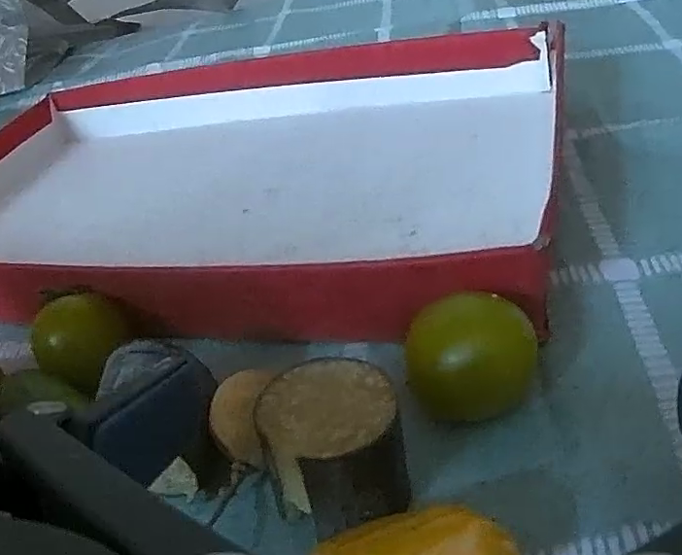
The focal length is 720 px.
Of the two, point (534, 15) and point (443, 425), which one is farther back?
(1) point (534, 15)
(2) point (443, 425)
1
What depth does the camera see point (271, 294) at?
(1) 97.5 cm
(2) 47.0 cm
(3) 22.6 cm
(4) 10.9 cm
3
Find the distance between point (234, 395) and the camera.
(1) 19.3 cm
(2) 36.1 cm
1
what depth is point (10, 450) at
(1) 13.8 cm
(2) 8.4 cm
2
Estimate the distance that separates point (396, 510) and point (443, 425).
(1) 3.4 cm
(2) 1.1 cm
(3) 1.9 cm
1
How far back from the lens is point (632, 32)?
(1) 22.3 cm
(2) 41.6 cm
(3) 77.5 cm
2
